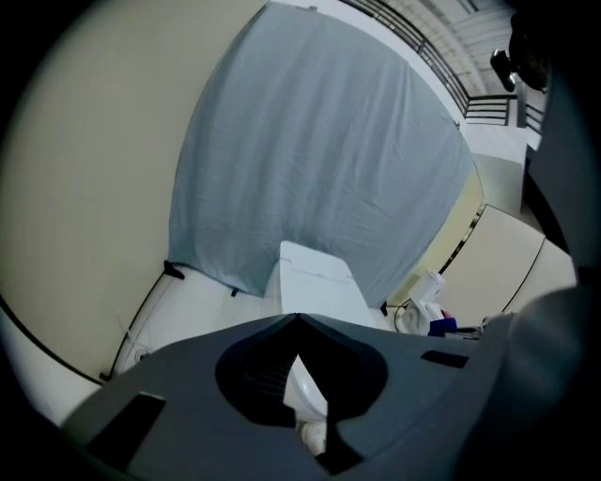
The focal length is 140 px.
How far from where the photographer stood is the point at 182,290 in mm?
648

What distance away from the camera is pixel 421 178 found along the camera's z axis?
0.72 meters

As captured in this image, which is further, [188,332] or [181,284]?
[181,284]

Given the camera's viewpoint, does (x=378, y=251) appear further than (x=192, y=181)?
Yes

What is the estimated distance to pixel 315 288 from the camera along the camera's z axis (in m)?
0.53

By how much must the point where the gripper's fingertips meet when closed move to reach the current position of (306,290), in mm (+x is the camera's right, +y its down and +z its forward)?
(14, 143, 388)

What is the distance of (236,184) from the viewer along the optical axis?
652 millimetres

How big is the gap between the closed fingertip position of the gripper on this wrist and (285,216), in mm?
650

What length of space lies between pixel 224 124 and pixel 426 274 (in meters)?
2.01

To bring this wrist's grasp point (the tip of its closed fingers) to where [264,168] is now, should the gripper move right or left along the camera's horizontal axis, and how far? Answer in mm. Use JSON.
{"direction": "left", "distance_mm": 185}

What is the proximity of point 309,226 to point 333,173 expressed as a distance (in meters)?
0.31

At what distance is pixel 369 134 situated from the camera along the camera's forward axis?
24.09 inches

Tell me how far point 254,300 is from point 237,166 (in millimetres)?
798

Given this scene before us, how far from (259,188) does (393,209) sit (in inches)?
31.24

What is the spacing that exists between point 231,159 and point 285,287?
0.64 m

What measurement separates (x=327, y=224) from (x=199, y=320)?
2.818ft

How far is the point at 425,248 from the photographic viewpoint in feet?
3.07

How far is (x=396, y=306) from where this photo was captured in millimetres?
1411

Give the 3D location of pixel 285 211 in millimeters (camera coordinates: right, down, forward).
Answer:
(-81, -132, 725)

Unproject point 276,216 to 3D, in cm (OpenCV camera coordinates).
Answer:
(-12.6, -10.8, 72.9)

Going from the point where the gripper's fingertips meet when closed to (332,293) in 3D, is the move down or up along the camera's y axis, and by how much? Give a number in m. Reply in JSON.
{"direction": "down", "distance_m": 0.178}

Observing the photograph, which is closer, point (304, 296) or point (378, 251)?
point (304, 296)

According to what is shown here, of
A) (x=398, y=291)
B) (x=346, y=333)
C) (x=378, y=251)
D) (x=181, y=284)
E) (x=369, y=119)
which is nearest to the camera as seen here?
(x=346, y=333)

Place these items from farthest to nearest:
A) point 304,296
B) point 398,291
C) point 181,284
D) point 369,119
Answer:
1. point 398,291
2. point 181,284
3. point 369,119
4. point 304,296

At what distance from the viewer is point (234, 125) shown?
54.8cm

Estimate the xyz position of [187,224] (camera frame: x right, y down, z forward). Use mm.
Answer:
(-650, -76, 685)

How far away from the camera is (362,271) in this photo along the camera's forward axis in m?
0.91
